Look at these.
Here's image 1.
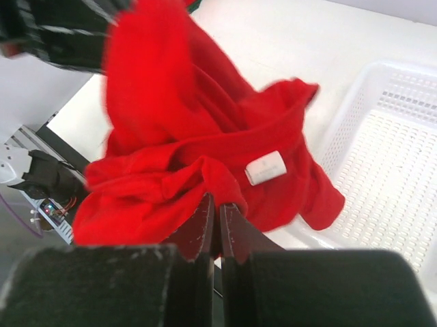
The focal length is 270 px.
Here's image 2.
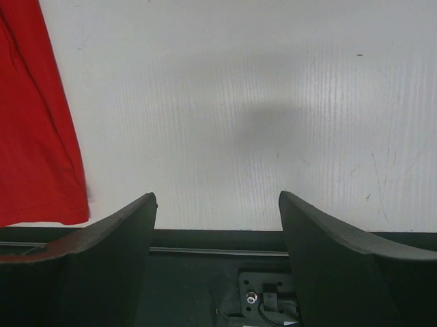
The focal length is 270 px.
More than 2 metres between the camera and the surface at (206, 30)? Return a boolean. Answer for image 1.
false
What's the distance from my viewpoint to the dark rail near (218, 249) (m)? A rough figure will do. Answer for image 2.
0.33 metres
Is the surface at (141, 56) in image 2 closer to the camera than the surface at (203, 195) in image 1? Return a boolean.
false
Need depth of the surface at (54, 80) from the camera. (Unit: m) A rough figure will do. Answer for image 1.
0.79 metres
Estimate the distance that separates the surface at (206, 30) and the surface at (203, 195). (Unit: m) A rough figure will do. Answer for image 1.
0.73 metres
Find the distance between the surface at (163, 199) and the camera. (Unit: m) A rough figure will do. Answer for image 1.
0.16 metres
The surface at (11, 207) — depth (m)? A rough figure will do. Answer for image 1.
0.67 metres
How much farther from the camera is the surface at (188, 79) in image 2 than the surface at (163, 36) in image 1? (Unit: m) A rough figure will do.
0.14 metres
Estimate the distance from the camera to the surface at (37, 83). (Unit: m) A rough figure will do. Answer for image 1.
0.76 metres
